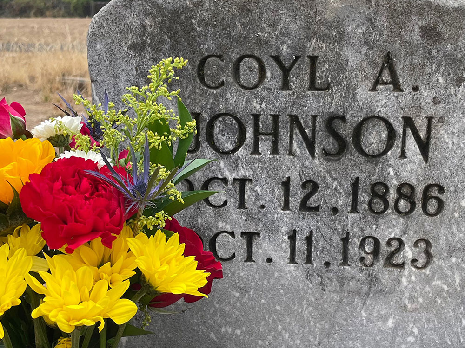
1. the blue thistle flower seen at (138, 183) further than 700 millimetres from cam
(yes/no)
no
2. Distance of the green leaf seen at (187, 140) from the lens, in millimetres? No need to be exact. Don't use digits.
six hundred nine millimetres
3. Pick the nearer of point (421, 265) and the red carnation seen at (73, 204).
the red carnation seen at (73, 204)
